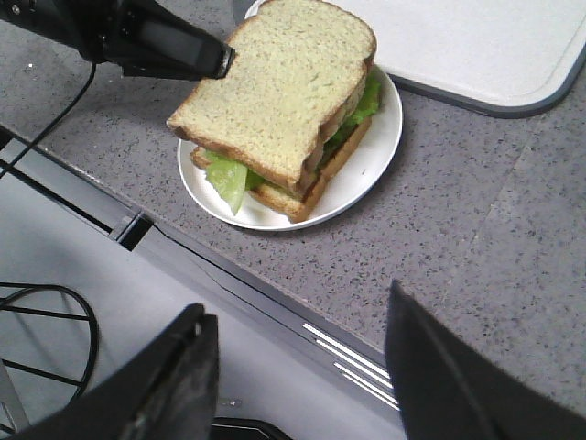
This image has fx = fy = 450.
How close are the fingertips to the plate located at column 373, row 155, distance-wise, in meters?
0.245
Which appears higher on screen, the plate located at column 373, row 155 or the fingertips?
The plate located at column 373, row 155
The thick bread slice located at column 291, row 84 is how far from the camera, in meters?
0.315
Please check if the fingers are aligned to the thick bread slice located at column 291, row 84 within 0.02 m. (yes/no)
No
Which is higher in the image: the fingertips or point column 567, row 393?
The fingertips
